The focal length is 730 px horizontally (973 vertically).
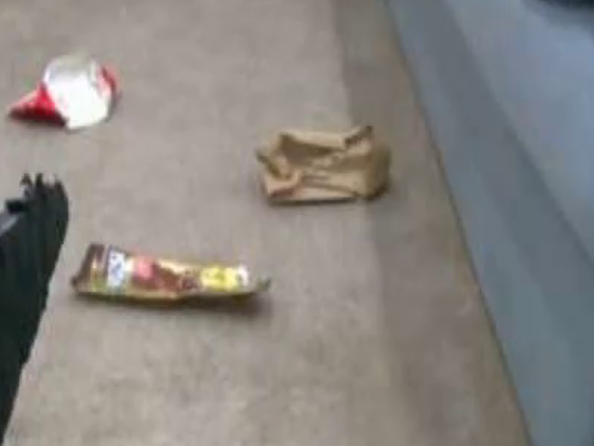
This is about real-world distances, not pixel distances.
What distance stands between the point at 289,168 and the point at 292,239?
3.38 inches

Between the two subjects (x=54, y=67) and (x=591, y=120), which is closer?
(x=591, y=120)

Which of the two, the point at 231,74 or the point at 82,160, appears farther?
the point at 231,74

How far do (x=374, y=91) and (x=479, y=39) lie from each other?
1.571ft

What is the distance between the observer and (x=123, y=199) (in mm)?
923

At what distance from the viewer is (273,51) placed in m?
1.34

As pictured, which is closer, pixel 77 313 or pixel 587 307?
pixel 587 307

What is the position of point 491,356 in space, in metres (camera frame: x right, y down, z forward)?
(0.202, 0.104, 0.751)

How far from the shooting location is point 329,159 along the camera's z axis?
3.098ft

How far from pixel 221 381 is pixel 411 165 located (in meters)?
0.46

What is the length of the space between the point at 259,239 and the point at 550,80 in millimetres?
413

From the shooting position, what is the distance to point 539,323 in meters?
0.64

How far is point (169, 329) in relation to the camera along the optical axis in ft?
2.45

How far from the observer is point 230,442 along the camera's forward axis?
0.64 m

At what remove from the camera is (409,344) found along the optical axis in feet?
2.49

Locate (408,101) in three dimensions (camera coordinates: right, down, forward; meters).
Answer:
(0.187, -0.154, 1.212)

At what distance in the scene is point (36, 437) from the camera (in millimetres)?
629

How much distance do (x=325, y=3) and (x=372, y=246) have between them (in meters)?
0.77

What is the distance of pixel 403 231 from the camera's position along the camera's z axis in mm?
913

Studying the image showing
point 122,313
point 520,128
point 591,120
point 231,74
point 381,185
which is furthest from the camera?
point 231,74

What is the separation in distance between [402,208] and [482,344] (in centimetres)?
22.6

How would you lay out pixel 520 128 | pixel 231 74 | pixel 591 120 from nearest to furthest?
pixel 591 120, pixel 520 128, pixel 231 74

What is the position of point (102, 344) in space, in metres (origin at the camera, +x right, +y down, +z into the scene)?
(-0.195, 0.091, 0.723)
